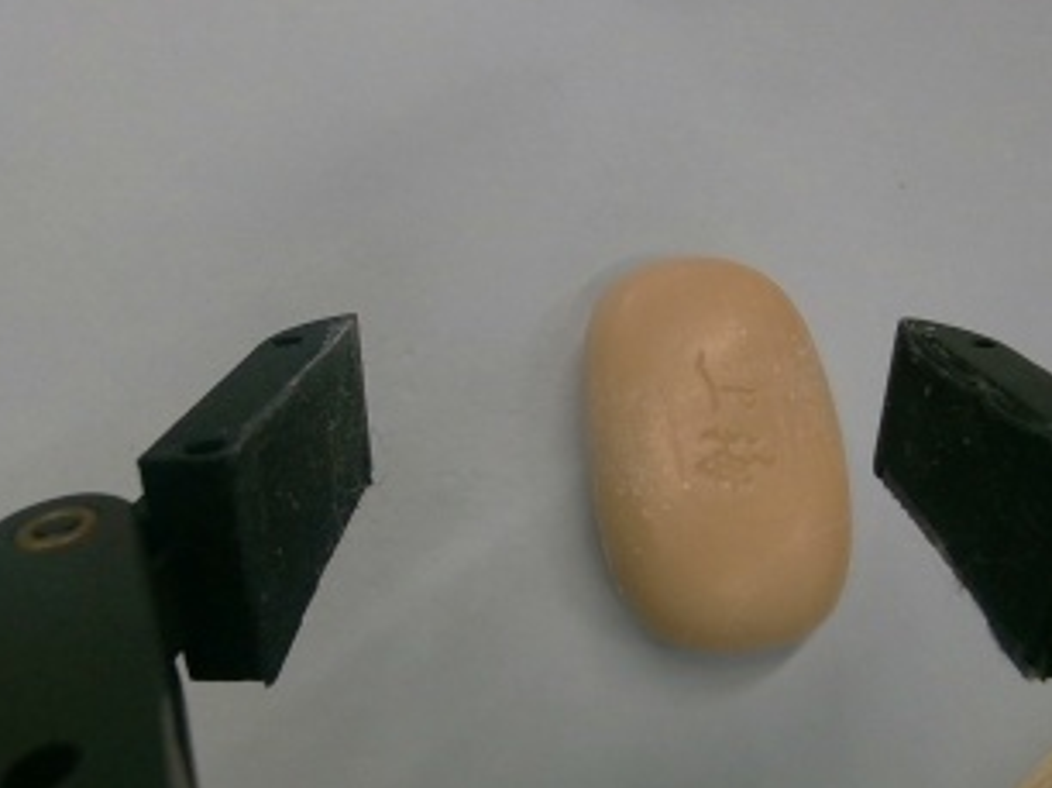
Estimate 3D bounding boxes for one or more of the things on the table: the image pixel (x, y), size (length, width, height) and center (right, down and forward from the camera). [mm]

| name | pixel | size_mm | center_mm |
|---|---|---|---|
| orange soap bar | [713, 435] | [87, 54, 27] | [41, 13, 170] |

